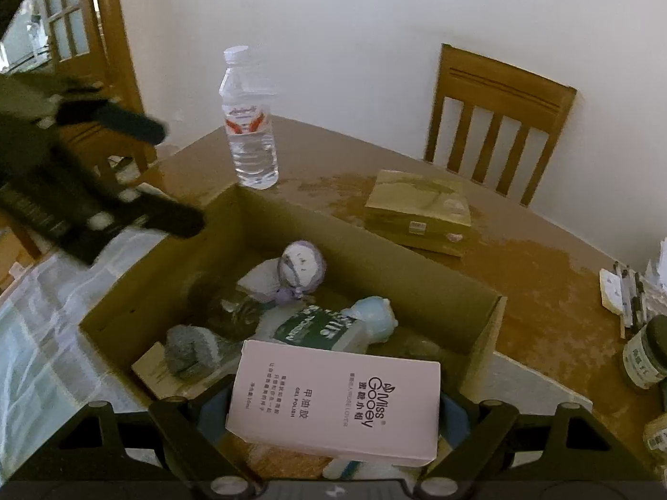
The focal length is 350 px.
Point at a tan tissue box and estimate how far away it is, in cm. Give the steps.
Position in the image: (419, 211)
Edges: (367, 198), (471, 220)
Apparent span = sqrt((471 - 367)^2 + (220 - 198)^2) = 106 px
True span ≈ 12.6 cm
Depth = focal length * true span / apparent span = 350 * 12.6 / 106 = 41.6 cm
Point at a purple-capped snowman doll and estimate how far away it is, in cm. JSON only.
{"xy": [302, 264], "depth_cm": 31.7}
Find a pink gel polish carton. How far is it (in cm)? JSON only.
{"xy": [335, 403], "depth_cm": 11.1}
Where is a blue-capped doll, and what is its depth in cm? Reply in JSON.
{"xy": [371, 319], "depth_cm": 31.6}
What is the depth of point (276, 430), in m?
0.107
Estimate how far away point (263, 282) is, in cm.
34.2
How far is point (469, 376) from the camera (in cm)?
24.8
